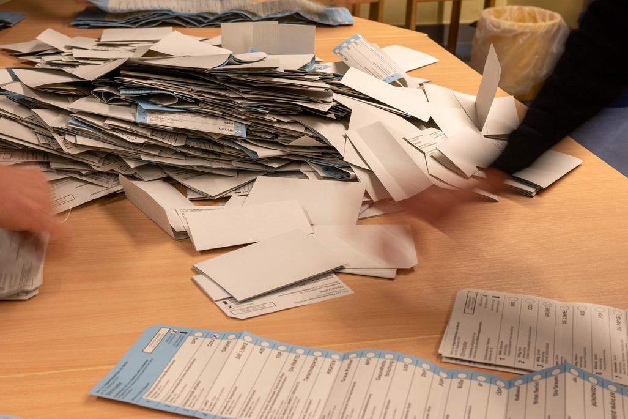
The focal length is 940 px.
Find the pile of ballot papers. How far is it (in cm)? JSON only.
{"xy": [242, 145], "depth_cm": 122.0}
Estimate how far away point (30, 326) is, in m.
0.992
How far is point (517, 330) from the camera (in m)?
0.964
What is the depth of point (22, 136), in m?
1.247
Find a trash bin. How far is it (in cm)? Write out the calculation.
Position in the image: (520, 46)
Opposite edges: (490, 8), (546, 77)
Apparent size = √((546 − 490)² + (77 − 8)²) = 89 px
Actual size ≈ 30.9 cm
Distance = focal length × actual size ÷ apparent size = 940 × 30.9 ÷ 89 = 326.4 cm
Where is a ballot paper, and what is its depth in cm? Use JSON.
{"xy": [611, 345], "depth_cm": 94.0}
